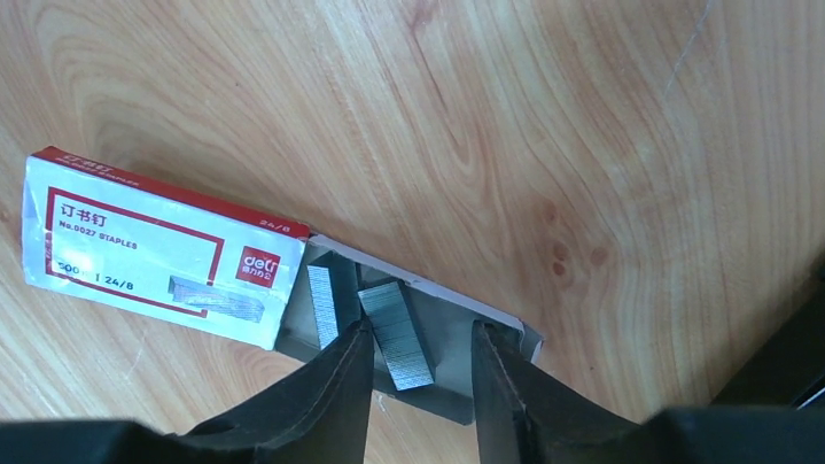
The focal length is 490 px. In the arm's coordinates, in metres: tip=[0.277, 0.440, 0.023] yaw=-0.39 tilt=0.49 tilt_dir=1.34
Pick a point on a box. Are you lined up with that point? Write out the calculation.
Box: at (141, 246)
Spot straight below the gripper: (402, 332)
Offset right in the image ≈ -0.065 m
Offset up in the image ≈ 0.033 m
Image right, in the arm's axes = (cos(yaw), sin(yaw)) = (cos(-0.39), sin(-0.39)) = (0.925, -0.380)
Image up, in the arm's axes = (-sin(yaw), cos(yaw)) = (0.380, 0.925)
Move = offset right × image right + offset up × image up = -0.065 × (0.925, -0.380) + 0.033 × (0.380, 0.925) = (-0.048, 0.055) m
New position = tip + move = (0.277, 0.440) + (-0.048, 0.055) = (0.229, 0.495) m
Length of the move = √((-0.048)² + 0.055²) = 0.073 m
Lined up (within 0.02 m)? 0.073 ≥ 0.02, so no
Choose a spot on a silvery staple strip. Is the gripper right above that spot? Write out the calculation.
Silvery staple strip: at (384, 299)
Spot straight below the gripper: (402, 332)
Offset right in the image ≈ -0.003 m
Offset up in the image ≈ 0.014 m
Image right, in the arm's axes = (cos(yaw), sin(yaw)) = (cos(-0.39), sin(-0.39)) = (0.925, -0.380)
Image up, in the arm's axes = (-sin(yaw), cos(yaw)) = (0.380, 0.925)
Move = offset right × image right + offset up × image up = -0.003 × (0.925, -0.380) + 0.014 × (0.380, 0.925) = (0.003, 0.014) m
New position = tip + move = (0.277, 0.440) + (0.003, 0.014) = (0.280, 0.454) m
Length of the move = √(0.003² + 0.014²) = 0.014 m
Lined up (within 0.02 m)? 0.014 < 0.02, so yes
